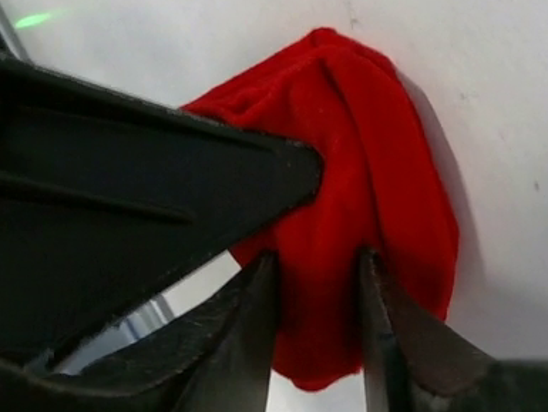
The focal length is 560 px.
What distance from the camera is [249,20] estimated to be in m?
0.167

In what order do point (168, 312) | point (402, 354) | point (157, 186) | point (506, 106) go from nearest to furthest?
point (402, 354), point (506, 106), point (157, 186), point (168, 312)

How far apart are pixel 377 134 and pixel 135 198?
5.7 cm

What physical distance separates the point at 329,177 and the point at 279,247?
22 millimetres

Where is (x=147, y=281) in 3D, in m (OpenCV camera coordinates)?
(-0.027, 0.016, 0.126)

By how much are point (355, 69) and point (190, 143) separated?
42 millimetres

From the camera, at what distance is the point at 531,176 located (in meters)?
0.112

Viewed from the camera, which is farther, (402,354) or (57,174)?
(57,174)

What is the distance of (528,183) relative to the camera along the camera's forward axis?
0.113m

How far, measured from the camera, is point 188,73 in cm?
20.9

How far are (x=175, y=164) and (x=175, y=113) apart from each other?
0.038 feet

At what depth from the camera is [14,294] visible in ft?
0.396

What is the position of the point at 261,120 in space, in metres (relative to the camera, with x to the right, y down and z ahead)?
(-0.003, -0.021, 0.138)

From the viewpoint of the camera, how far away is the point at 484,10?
0.105 meters

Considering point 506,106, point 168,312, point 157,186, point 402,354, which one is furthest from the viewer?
point 168,312

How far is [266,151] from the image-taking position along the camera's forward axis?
137 mm

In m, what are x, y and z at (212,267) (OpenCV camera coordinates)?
(-0.028, 0.028, 0.264)

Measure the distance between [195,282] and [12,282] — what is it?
172mm

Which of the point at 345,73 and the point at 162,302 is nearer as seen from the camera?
the point at 345,73

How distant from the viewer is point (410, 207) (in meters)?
0.132

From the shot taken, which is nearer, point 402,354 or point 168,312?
point 402,354

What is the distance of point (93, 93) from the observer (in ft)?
0.402
